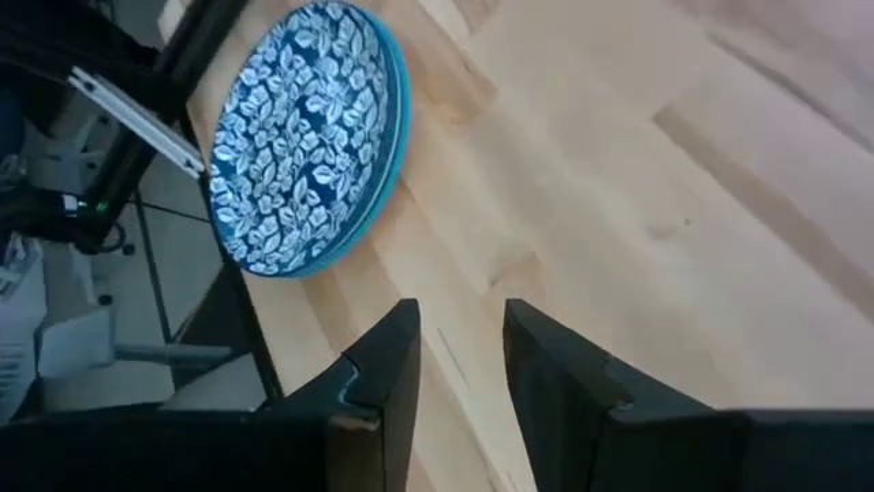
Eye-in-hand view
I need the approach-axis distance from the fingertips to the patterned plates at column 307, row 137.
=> 24.9 cm.
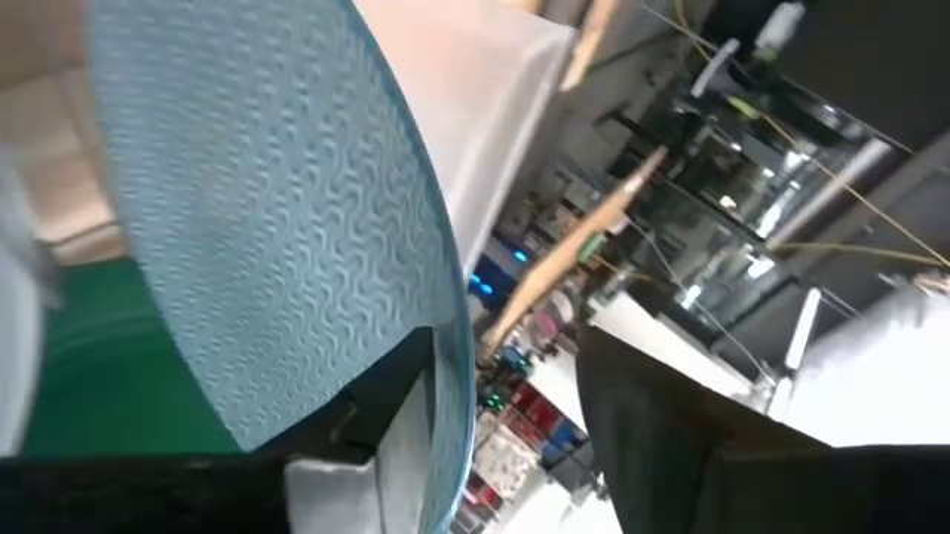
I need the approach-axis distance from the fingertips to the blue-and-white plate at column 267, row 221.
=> 2.6 cm.
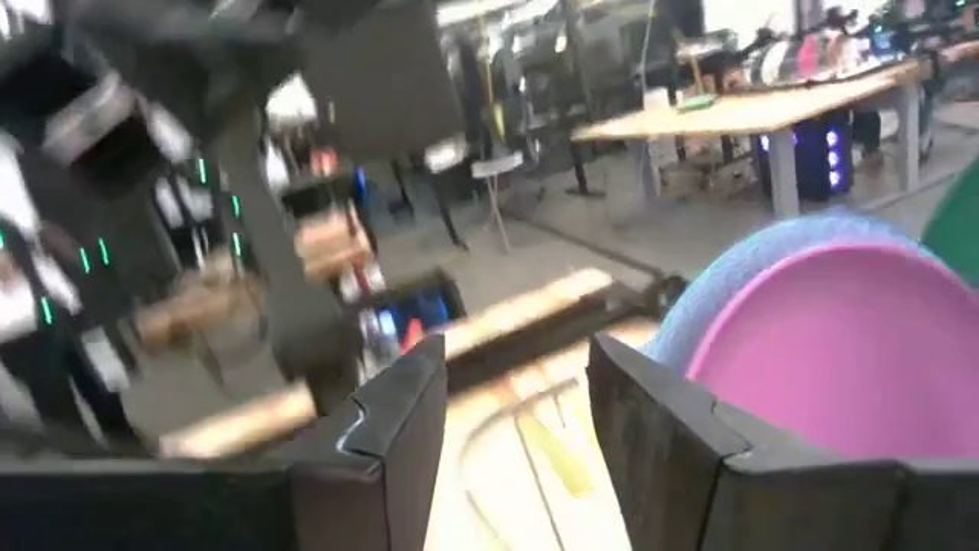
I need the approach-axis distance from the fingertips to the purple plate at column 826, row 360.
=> 9.2 cm.
